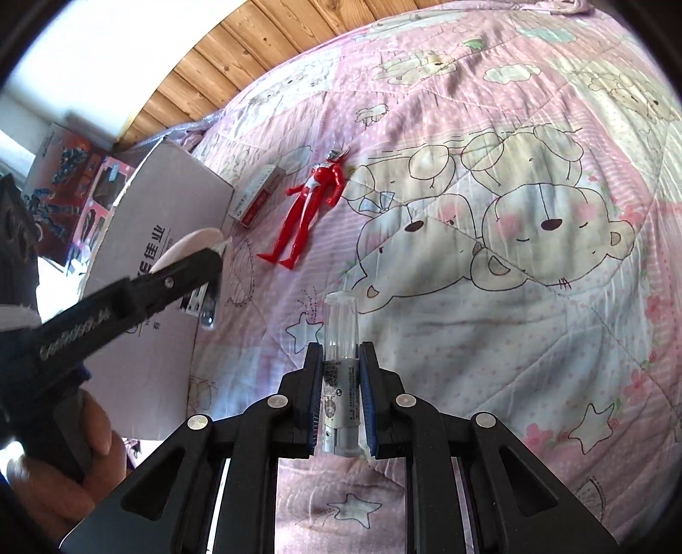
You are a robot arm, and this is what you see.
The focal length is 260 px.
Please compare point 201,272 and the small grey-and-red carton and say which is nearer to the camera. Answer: Point 201,272.
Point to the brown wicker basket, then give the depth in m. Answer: I can't find the brown wicker basket in this picture.
